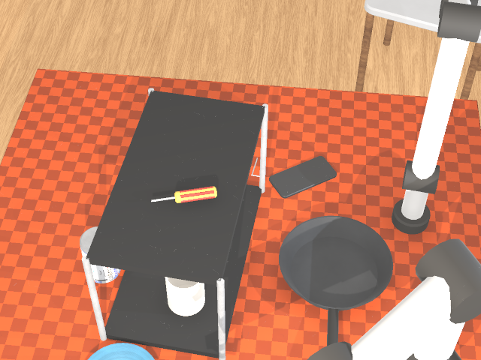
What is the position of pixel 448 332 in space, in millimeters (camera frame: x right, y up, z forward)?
(338, -249, 1362)

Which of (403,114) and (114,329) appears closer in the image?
(114,329)

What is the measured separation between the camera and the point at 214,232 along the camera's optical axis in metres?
1.521

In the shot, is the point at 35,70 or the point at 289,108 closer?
the point at 289,108

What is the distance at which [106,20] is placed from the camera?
11.547 ft

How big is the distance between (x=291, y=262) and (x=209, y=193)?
33.6cm

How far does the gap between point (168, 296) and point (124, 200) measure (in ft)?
0.784

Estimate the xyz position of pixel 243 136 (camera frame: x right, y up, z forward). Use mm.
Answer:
(5, 87, 1679)

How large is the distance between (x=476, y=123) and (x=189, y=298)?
897mm

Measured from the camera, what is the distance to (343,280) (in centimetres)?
177.6

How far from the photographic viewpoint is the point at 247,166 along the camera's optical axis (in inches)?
64.01

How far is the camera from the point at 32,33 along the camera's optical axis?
346.2 cm

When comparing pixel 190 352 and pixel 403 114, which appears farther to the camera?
pixel 403 114

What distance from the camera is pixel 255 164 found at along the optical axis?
199.6 centimetres

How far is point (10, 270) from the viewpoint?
1794 mm

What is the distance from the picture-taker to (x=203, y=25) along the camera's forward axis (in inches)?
137.92

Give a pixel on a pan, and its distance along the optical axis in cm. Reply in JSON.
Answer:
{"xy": [335, 265], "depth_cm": 180.2}

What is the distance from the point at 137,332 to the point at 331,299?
0.405 meters
